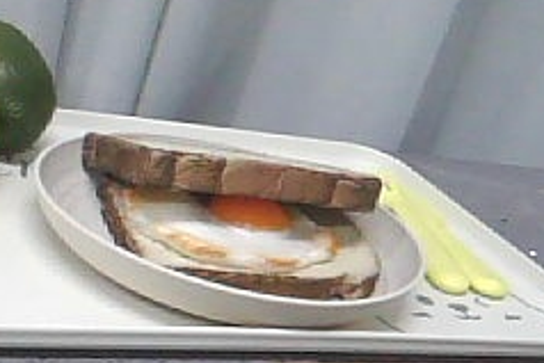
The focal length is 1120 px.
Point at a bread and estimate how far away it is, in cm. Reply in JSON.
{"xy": [186, 167], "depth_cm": 51.0}
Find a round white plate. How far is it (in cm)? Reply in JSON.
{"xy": [270, 309], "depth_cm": 47.6}
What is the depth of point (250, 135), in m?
0.724
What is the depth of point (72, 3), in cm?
71.2
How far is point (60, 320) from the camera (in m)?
0.469
